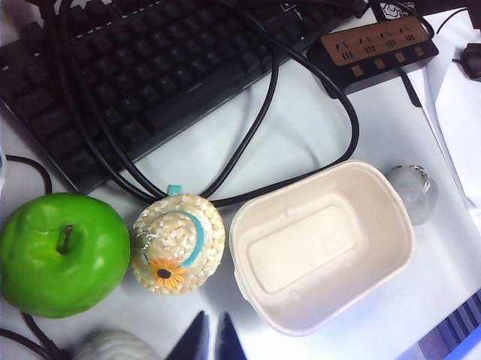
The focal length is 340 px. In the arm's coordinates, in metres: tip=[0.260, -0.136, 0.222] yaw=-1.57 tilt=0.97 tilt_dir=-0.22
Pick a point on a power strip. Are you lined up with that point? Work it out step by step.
Power strip: pixel (376, 41)
Spot straight below the gripper: (154, 330)
Error right in the picture: about 0.230 m
Error up in the picture: about 0.348 m
Picture right, in the arm's axes = (cos(yaw), sin(yaw)) = (cos(-1.57), sin(-1.57)) = (0.001, -1.000)
Picture up, in the arm's axes = (-sin(yaw), cos(yaw)) = (1.000, 0.001)
Move = error right * picture right + error up * picture up = 0.230 * (0.001, -1.000) + 0.348 * (1.000, 0.001) = (0.348, -0.230) m
New position = tip + move = (0.260, -0.136) + (0.348, -0.230) = (0.608, -0.366) m
Distance to move = sqrt(0.348^2 + (-0.230)^2) = 0.417 m
Lined up (within 0.02 m)? 0.417 >= 0.02, so no
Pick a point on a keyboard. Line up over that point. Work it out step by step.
Keyboard: pixel (136, 75)
Spot straight below the gripper: (154, 330)
Error right in the picture: about -0.046 m
Error up in the picture: about 0.199 m
Picture right, in the arm's axes = (cos(yaw), sin(yaw)) = (cos(-1.57), sin(-1.57)) = (0.001, -1.000)
Picture up, in the arm's axes = (-sin(yaw), cos(yaw)) = (1.000, 0.001)
Move = error right * picture right + error up * picture up = -0.046 * (0.001, -1.000) + 0.199 * (1.000, 0.001) = (0.199, 0.046) m
New position = tip + move = (0.260, -0.136) + (0.199, 0.046) = (0.459, -0.090) m
Distance to move = sqrt(0.199^2 + 0.046^2) = 0.204 m
Lined up already (within 0.02 m)? 0.204 >= 0.02, so no
